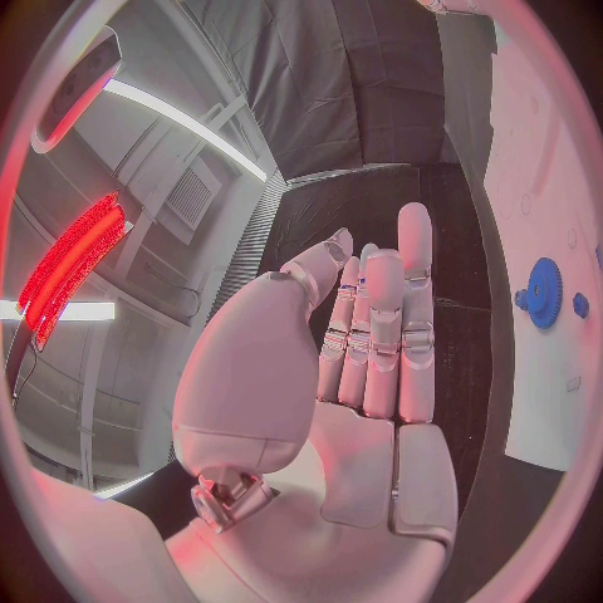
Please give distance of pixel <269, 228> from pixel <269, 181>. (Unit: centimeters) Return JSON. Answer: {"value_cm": 54.9}
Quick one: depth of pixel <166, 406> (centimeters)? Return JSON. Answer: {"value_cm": 103.0}
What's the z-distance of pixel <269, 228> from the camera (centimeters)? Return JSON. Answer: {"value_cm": 115.3}
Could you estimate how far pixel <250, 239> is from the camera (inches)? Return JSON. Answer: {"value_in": 47.3}
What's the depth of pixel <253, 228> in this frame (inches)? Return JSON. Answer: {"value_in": 48.7}
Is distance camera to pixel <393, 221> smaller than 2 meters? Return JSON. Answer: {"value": true}
